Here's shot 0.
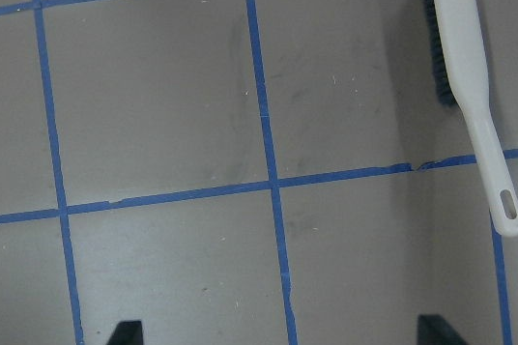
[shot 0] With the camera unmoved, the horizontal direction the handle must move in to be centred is left.
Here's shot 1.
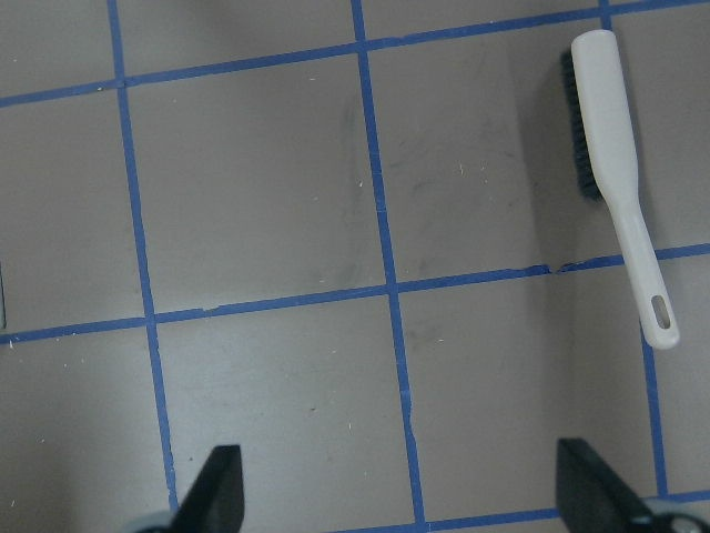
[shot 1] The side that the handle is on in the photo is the right.
